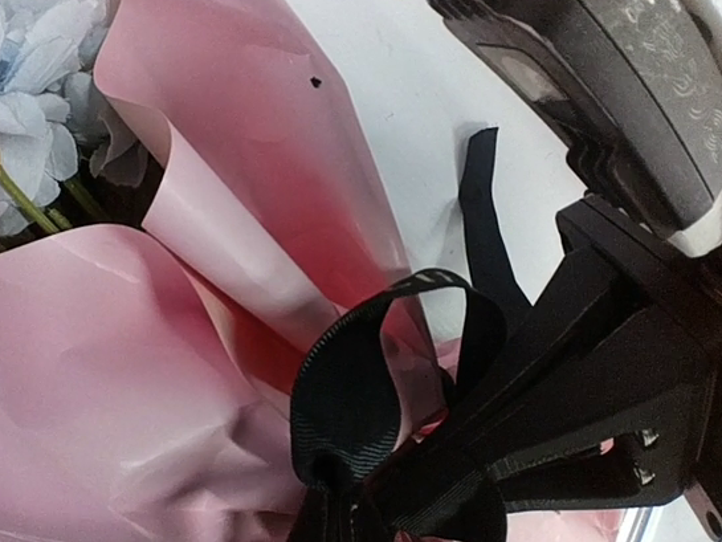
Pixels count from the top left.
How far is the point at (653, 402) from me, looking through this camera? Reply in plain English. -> Estimated at 2.8 inches.
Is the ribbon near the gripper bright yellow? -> No, it's black.
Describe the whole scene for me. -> A bouquet with pale blue flowers wrapped in glossy pink paper lies on a white surface. A black ribbon is looped around the wrapping near the bottom. A black gripper reaches in from the right toward the ribbon, with a dark grey device above it.
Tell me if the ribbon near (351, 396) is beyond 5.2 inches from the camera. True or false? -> False.
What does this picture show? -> A black robotic gripper is at the black ribbon on a pink-wrapped bouquet of pale blue flowers.
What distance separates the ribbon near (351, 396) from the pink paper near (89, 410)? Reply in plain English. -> ~2.1 inches
